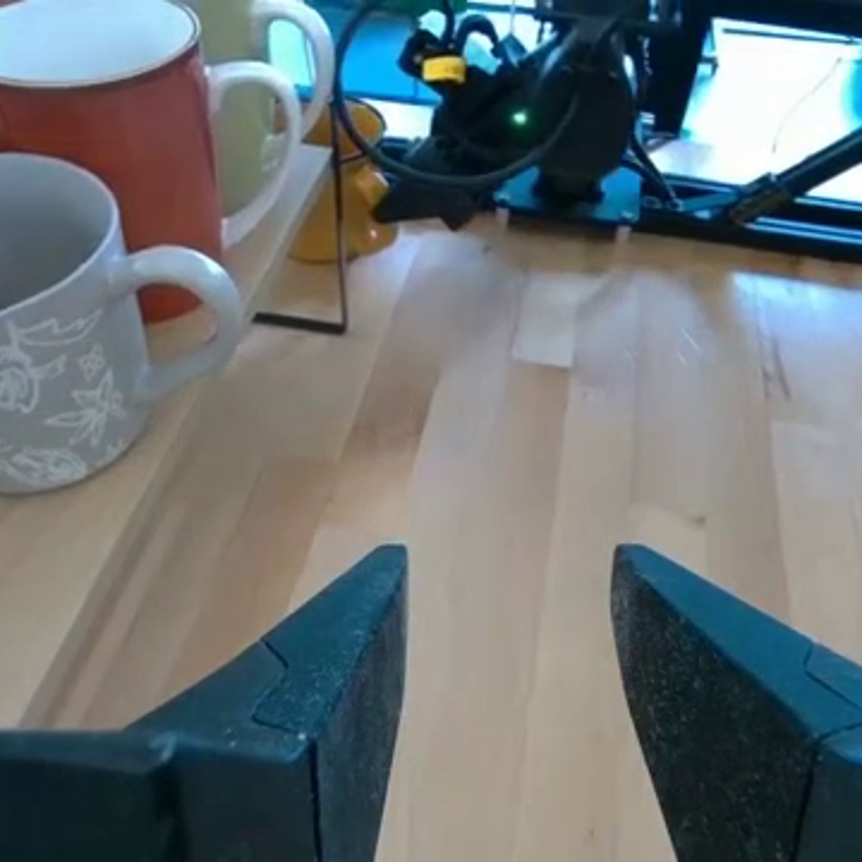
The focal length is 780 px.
Query: Would moving right or moving left take the gripper away from the red-orange mug at pixel (x=96, y=94)?
Result: right
Query: Which vertical direction in image space decreases the gripper's distance from the red-orange mug at pixel (x=96, y=94)?
Result: up
